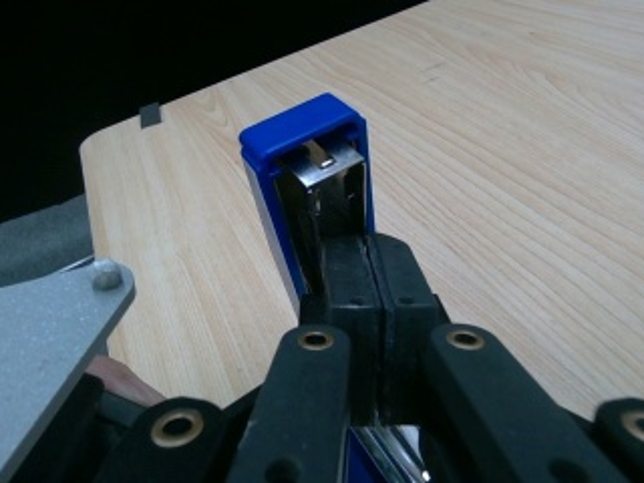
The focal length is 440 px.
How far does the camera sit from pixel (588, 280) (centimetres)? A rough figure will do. 20
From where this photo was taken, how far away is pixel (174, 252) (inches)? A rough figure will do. 11
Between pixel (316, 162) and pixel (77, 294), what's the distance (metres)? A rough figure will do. 0.05
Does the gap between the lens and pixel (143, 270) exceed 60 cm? Nope.
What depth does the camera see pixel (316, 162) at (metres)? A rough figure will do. 0.09
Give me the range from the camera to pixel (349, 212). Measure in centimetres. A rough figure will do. 11
